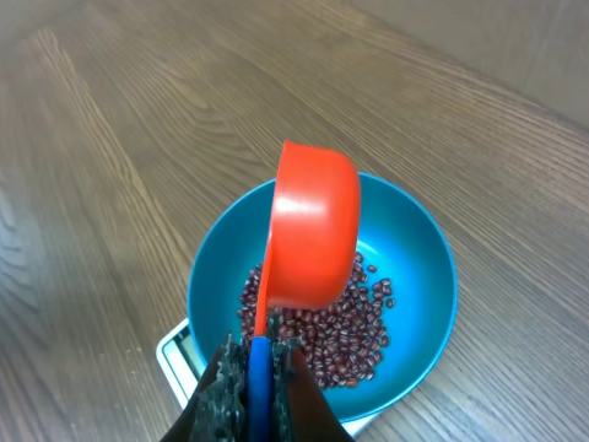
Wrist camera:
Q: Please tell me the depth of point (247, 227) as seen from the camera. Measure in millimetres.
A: Point (247, 227) sits about 305 millimetres away.
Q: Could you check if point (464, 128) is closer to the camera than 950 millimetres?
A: yes
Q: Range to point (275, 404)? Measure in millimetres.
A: Point (275, 404) sits about 73 millimetres away.
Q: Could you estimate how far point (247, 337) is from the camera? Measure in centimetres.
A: 28.2 centimetres, roughly.
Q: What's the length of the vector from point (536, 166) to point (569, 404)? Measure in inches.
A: Around 8.0 inches.
